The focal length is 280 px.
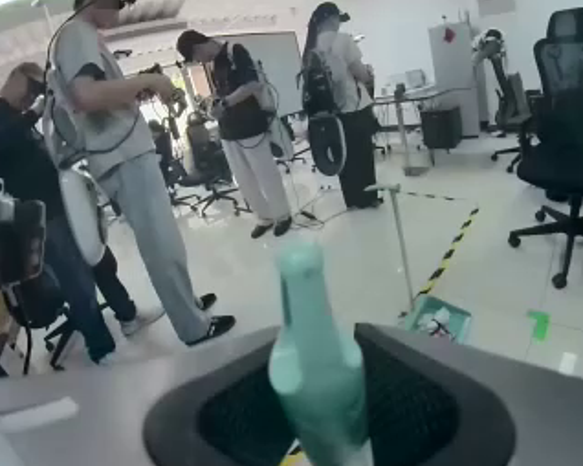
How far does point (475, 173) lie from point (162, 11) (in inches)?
206.09

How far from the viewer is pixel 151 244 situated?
1200 mm

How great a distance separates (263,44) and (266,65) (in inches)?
8.70

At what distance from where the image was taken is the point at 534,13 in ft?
6.217

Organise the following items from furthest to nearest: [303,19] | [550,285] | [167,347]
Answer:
1. [303,19]
2. [167,347]
3. [550,285]

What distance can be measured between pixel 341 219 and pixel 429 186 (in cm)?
89.7

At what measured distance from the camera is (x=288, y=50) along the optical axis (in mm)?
2676

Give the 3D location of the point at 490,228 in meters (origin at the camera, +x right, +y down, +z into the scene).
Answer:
(1.257, 0.003, 1.491)

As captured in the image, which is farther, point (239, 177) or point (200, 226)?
point (200, 226)

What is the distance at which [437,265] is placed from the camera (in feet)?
4.630

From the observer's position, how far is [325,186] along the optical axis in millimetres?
2993

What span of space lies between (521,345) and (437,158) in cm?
251.3

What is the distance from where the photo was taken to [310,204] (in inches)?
105.81

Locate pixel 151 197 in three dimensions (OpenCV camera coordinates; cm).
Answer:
(-60.7, -14.1, 114.8)

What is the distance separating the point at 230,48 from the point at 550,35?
1959mm

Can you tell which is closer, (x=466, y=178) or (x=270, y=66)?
(x=466, y=178)

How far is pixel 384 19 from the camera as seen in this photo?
361.1cm

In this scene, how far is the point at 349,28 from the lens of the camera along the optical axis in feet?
13.820

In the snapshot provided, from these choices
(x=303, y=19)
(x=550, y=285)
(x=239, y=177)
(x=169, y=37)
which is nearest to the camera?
(x=550, y=285)

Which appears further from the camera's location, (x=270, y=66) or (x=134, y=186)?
(x=270, y=66)

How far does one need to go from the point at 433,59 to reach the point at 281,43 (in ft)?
6.713

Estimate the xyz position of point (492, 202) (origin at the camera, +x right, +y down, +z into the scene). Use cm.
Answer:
(148.3, -19.0, 171.8)

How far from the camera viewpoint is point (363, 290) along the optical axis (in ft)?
4.752
